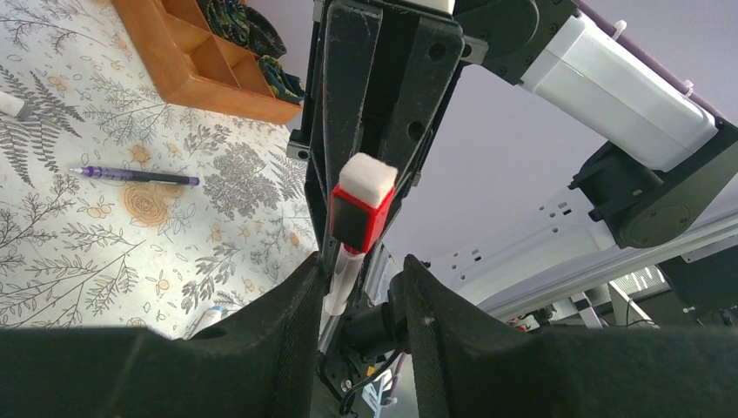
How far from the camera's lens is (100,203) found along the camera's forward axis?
29.7 centimetres

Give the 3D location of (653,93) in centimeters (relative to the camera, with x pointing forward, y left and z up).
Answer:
(27.8, -21.2, 9.0)

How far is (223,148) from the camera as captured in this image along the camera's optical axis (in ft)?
1.57

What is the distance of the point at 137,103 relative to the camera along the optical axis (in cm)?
38.4

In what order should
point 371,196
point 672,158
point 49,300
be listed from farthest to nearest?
point 672,158 → point 49,300 → point 371,196

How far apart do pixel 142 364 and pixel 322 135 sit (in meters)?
0.16

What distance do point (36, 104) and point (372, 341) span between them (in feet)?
1.35

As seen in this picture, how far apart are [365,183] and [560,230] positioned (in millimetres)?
350

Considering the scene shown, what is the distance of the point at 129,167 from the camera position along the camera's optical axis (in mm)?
338

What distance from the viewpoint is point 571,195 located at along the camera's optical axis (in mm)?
390

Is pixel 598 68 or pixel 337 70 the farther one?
pixel 598 68

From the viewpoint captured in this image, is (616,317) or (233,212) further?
(616,317)

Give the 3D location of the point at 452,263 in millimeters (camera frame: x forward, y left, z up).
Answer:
(441, -97, -59)

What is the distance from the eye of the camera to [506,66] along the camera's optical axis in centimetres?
24.5

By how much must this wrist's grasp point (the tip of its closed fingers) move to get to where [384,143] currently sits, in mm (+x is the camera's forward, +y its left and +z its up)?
(17, -8, 50)

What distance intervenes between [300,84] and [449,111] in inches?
10.89

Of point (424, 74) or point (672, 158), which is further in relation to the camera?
point (672, 158)

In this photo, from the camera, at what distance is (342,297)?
158 mm

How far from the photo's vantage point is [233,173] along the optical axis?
1.548 feet

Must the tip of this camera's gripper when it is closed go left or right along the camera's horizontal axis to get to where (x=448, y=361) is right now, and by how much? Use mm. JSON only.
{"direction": "right", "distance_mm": 17}

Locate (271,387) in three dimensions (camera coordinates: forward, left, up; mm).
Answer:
(69, 18, -33)

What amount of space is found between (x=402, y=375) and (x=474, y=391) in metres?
0.59

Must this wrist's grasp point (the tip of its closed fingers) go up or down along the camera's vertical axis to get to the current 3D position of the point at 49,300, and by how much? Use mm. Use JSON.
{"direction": "down", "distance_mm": 37}

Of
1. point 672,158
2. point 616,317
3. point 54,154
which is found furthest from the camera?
point 616,317

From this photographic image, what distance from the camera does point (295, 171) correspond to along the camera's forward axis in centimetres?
61.9

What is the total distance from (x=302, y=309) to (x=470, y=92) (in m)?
0.67

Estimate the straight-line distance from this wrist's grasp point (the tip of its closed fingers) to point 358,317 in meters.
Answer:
0.38
